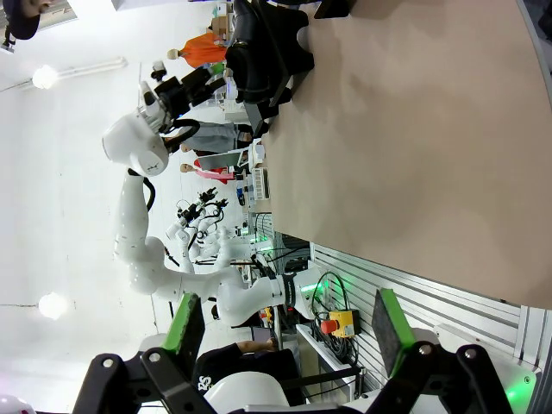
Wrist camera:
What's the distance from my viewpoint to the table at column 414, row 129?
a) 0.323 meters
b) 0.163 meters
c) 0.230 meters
a
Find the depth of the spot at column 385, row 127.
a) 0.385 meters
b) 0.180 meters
a
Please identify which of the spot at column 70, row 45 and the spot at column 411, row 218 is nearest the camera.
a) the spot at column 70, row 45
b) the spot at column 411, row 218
b
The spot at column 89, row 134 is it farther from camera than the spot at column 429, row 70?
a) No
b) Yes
b
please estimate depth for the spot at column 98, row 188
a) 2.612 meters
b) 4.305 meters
b
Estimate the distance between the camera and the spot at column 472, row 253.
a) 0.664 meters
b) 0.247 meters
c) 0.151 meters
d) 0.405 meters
b
